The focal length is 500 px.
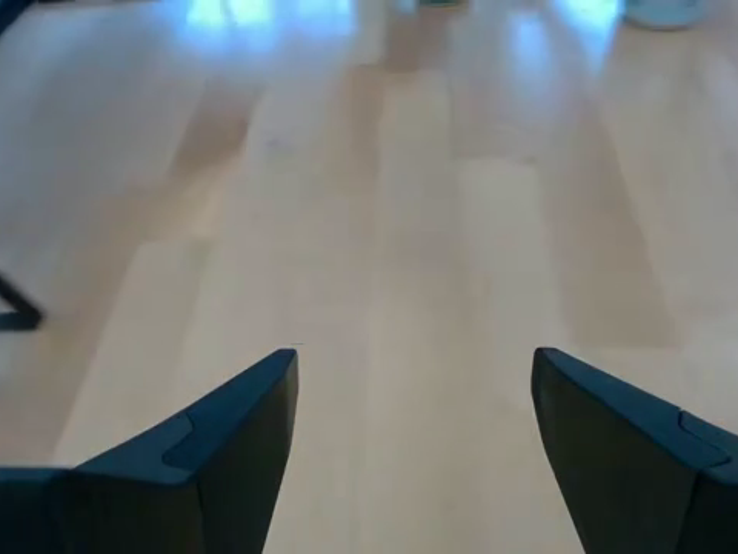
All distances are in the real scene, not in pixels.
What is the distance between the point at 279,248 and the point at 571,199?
0.164 metres

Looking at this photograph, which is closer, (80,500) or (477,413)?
(80,500)

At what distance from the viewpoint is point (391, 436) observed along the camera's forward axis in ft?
0.684

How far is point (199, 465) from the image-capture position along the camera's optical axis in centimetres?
5.9

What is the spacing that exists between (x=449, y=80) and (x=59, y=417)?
0.316m

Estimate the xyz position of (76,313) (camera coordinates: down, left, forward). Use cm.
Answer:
(2.0, 15.9, 26.5)

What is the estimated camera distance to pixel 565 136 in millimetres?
309

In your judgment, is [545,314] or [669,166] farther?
[669,166]

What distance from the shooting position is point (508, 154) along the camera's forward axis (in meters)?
0.304

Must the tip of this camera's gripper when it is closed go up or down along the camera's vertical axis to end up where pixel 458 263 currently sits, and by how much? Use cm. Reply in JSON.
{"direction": "up", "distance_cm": 2.7}

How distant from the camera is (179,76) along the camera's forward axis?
1.313 feet

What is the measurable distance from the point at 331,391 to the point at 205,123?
0.232m

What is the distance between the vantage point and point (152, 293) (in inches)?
10.55

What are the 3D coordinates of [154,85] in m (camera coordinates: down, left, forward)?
(-0.153, 0.172, 0.395)

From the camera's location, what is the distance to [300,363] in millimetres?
234

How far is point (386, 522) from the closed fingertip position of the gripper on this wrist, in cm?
10.9

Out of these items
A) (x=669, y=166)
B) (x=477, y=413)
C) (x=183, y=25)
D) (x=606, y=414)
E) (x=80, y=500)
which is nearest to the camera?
(x=80, y=500)

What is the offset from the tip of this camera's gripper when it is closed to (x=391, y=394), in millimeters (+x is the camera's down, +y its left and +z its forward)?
(32, -1, 111)

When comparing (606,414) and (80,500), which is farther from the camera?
(606,414)

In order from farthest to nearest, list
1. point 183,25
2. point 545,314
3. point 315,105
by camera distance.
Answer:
point 183,25
point 315,105
point 545,314

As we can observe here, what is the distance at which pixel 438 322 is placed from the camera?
239mm

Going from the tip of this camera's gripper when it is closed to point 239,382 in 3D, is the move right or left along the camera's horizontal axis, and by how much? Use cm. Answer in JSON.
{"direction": "left", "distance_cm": 3.1}

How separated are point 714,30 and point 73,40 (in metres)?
0.534

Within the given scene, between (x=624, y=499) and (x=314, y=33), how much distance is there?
0.426 meters

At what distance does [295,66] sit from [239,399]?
0.362m

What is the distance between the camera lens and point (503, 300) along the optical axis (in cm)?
24.3

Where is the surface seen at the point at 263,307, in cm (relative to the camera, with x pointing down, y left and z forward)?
(1.5, 5.4, 25.5)
